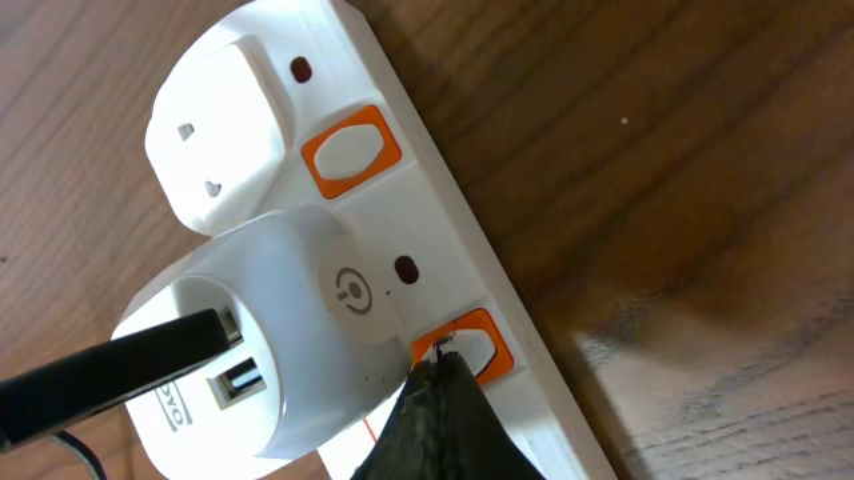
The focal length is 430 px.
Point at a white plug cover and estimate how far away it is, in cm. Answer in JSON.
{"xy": [215, 138], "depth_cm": 11.4}
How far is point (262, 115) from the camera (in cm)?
10.5
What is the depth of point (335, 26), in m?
0.10
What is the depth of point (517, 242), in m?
0.11
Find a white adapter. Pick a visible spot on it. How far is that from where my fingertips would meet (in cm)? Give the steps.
Where the fingertips would meet: pixel (422, 396), depth ≈ 9.5 cm
White adapter: pixel (315, 364), depth ≈ 7.4 cm
Ahead = object depth - fingertip depth = 7.4 - 9.5 = -2.1 cm
Right of the fingertips ≈ -1.8 cm
Down from the fingertips ≈ -1.3 cm
Total distance = sqrt(ahead^2 + right^2 + down^2) = sqrt((-2.1)^2 + (-1.8)^2 + (-1.3)^2) = 3.1 cm
